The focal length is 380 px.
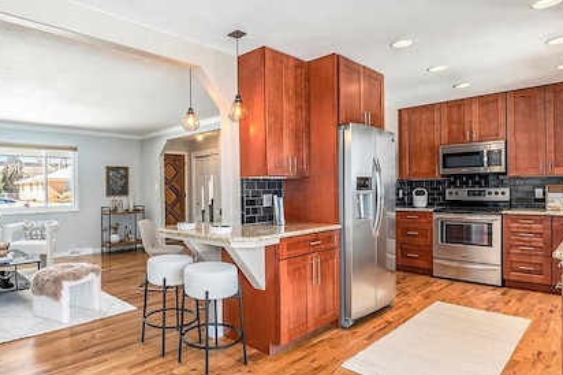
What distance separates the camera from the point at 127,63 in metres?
3.51

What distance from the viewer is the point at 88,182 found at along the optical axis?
7.12 metres

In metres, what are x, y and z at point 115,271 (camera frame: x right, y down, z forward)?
(-2.61, 1.32, 5.58)

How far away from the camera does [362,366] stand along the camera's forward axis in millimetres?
2752

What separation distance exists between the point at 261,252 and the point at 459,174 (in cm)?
414

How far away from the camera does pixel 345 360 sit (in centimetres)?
284

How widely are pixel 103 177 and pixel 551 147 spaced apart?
286 inches

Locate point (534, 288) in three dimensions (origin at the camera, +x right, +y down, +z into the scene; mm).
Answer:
(2908, 1189, 4987)

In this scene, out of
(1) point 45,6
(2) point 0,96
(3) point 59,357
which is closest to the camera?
(1) point 45,6

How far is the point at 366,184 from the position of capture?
12.3ft

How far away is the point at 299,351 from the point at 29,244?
4.24 m

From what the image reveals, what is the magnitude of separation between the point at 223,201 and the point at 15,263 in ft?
8.07

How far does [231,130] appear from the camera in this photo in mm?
3434

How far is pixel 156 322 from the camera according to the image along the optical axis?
3.42 m

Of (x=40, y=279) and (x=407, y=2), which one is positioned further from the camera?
(x=40, y=279)

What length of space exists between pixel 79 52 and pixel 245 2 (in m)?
1.70

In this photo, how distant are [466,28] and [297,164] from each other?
5.54ft

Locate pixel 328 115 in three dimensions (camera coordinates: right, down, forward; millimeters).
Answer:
(403, -660, 3637)

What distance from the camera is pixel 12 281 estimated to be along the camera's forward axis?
4143 mm

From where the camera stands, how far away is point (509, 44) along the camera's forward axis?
3707 mm

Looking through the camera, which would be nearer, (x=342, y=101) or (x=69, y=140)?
(x=342, y=101)

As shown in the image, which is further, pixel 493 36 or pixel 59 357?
pixel 493 36

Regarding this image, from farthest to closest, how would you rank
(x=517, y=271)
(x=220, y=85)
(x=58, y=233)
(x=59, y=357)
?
(x=58, y=233)
(x=517, y=271)
(x=220, y=85)
(x=59, y=357)
